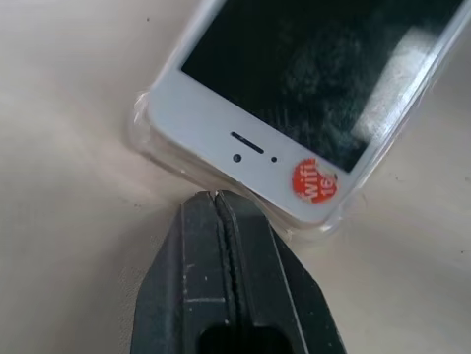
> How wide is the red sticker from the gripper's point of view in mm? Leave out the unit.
12
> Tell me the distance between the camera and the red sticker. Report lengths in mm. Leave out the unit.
98
